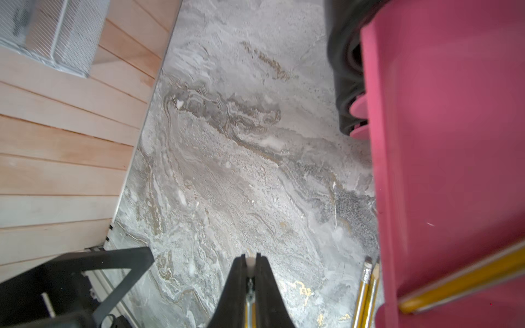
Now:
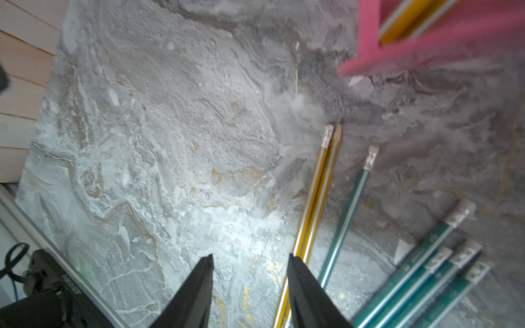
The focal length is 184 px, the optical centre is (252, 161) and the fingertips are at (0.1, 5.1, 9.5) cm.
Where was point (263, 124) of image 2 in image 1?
[309, 247]
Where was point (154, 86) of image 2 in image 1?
[215, 195]
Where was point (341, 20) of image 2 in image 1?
[371, 171]
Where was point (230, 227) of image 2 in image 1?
out of view
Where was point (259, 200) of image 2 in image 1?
[309, 314]
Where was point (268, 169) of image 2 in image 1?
[315, 287]
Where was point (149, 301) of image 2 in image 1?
out of view
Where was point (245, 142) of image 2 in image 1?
[293, 259]
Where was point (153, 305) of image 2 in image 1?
out of view
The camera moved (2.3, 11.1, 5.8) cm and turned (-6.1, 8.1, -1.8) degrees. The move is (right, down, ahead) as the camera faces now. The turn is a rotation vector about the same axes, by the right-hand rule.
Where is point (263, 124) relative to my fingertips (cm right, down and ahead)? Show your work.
Same point in image 1: (309, 247)
Lens distortion: small, but non-square pixels can throw off triangulation
Depth ≈ 18.7 cm
Right of the camera ≈ 1.2 cm
Down from the camera ≈ -3.5 cm
From the fingertips = (right, down, depth) - fingertips = (1.2, -3.5, 18.7) - (0.1, 5.1, 9.5) = (1.1, -8.6, 9.2) cm
Between the fingers? no
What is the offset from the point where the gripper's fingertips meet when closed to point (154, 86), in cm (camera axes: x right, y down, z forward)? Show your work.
Same point in image 1: (215, 195)
Lens distortion: small, but non-square pixels can throw off triangulation
Depth ≈ 24.5 cm
Right of the camera ≈ -12.9 cm
Down from the camera ≈ -9.3 cm
From the fingertips = (right, down, depth) - fingertips = (-12.9, -9.3, 24.5) - (0.1, 5.1, 9.5) = (-13.0, -14.4, 15.0) cm
Between the fingers? no
